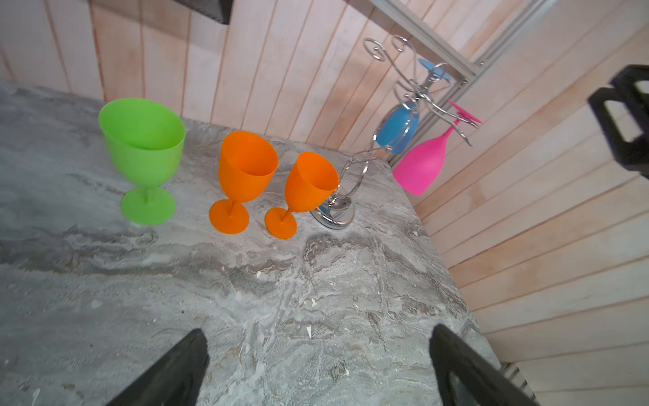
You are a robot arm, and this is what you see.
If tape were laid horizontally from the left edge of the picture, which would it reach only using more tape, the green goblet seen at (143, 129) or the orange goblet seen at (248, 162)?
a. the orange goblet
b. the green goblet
a.
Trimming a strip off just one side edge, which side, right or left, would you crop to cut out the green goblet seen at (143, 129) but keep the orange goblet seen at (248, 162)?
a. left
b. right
a.
